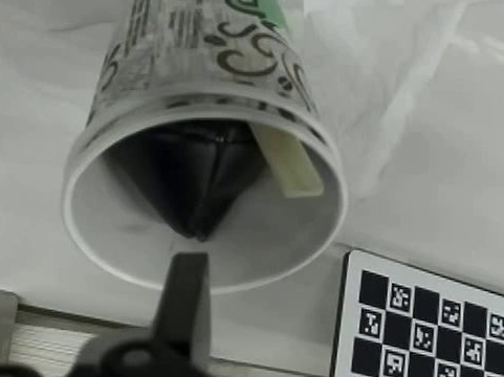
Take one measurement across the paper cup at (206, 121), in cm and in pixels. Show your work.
True size ~ 8.4 cm
Opposite edges: (97, 82), (342, 171)
Size in the image = sqrt((342 - 97)**2 + (171 - 82)**2) = 261 px
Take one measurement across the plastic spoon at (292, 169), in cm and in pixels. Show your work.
True size ~ 2.4 cm
Opposite edges: (268, 126), (308, 197)
Size in the image = sqrt((308 - 268)**2 + (197 - 126)**2) = 81 px
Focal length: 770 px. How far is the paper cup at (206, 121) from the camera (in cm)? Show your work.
Depth = focal length * true size / size in the image = 770 * 8.4 / 261 = 24.8 cm
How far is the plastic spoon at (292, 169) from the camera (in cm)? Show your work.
Depth = focal length * true size / size in the image = 770 * 2.4 / 81 = 22.8 cm
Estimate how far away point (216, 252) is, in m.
0.270
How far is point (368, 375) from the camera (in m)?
0.441
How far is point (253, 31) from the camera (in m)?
0.250
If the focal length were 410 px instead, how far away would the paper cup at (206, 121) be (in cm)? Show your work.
Depth = focal length * true size / size in the image = 410 * 8.4 / 261 = 13.2 cm
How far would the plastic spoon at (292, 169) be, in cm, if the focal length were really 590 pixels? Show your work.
Depth = focal length * true size / size in the image = 590 * 2.4 / 81 = 17.5 cm
